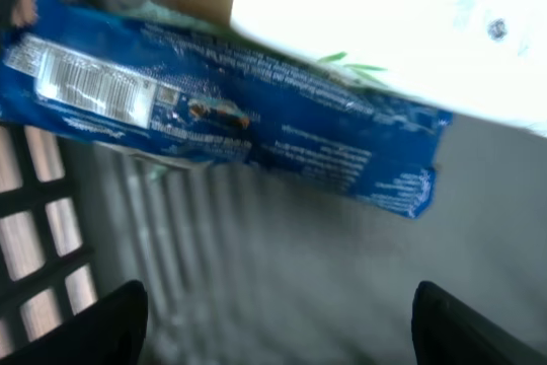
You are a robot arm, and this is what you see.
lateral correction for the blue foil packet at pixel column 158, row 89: 0.040 m left
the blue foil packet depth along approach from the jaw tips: 0.046 m
